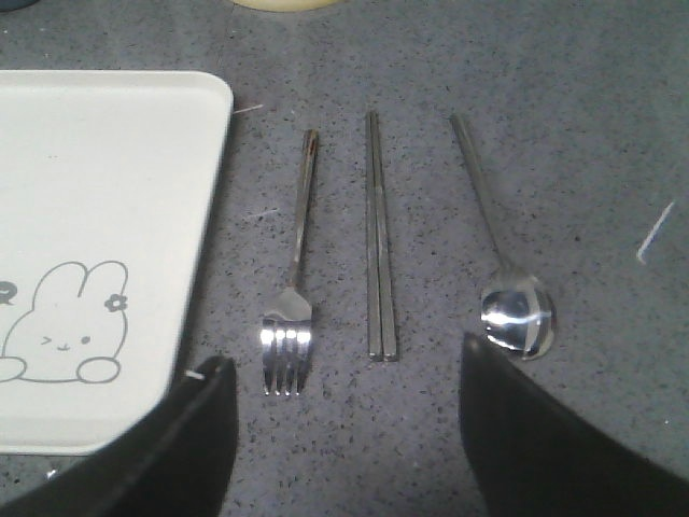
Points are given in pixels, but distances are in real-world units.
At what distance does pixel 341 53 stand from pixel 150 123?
0.514ft

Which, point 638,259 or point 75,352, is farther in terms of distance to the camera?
point 638,259

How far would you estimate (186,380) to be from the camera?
0.100 meters

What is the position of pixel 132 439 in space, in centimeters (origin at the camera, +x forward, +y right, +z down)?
(8.0, -3.1, 2.9)

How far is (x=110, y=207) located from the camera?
0.322 m

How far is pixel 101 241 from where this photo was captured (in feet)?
1.005

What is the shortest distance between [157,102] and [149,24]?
0.364 ft

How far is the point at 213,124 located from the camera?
0.365 metres

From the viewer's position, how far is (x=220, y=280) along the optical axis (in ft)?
0.953

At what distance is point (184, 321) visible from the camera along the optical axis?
275 millimetres

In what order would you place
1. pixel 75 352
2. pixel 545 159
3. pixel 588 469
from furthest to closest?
1. pixel 545 159
2. pixel 75 352
3. pixel 588 469

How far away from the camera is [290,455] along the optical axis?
235 mm

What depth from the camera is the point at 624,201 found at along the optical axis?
12.61 inches

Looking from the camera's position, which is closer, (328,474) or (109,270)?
(328,474)

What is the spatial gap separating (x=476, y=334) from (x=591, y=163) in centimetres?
15.2

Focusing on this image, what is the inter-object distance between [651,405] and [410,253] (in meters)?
0.135

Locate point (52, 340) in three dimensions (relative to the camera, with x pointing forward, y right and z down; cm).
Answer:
(26.9, -14.5, 4.8)

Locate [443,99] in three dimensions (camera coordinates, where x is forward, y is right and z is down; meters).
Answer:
(0.382, 0.073, -0.105)

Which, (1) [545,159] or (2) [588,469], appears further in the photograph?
(1) [545,159]

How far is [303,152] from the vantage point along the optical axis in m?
0.349

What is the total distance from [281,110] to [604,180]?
21.8cm

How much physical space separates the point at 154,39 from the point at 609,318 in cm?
38.9

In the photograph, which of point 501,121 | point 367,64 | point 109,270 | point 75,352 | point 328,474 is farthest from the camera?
point 367,64
